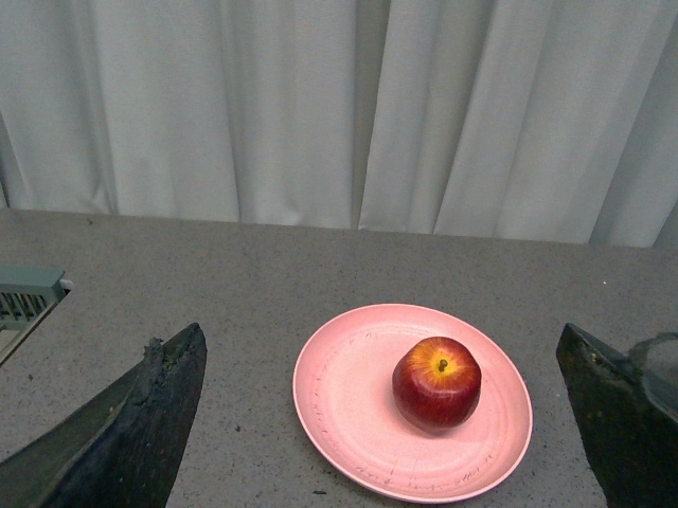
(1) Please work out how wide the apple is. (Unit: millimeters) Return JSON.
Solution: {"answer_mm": 80}
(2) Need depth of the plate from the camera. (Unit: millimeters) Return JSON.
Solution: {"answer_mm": 425}
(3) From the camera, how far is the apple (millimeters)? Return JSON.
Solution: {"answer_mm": 357}
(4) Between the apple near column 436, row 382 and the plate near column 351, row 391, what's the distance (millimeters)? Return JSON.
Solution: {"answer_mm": 102}
